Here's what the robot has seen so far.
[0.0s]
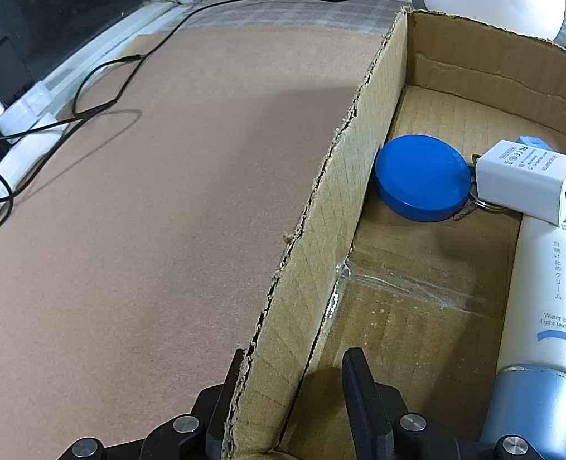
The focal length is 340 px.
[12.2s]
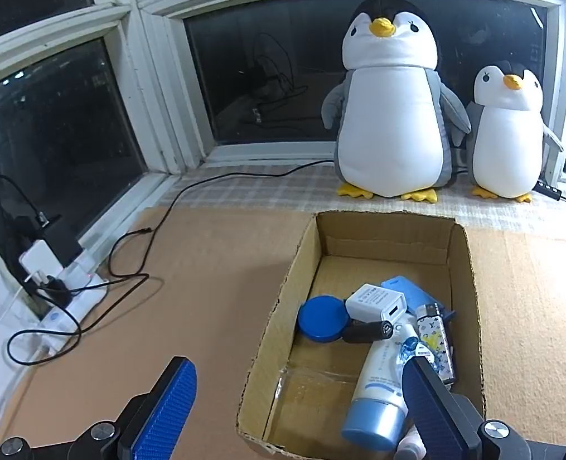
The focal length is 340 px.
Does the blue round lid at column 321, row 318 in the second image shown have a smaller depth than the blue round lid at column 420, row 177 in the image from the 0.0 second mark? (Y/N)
N
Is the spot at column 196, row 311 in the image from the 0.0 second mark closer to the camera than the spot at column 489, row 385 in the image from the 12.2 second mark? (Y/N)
Y
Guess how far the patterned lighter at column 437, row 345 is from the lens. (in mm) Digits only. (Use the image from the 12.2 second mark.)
256
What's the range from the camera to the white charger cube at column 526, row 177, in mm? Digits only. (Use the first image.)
124
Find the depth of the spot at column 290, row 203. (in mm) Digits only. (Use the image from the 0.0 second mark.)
181
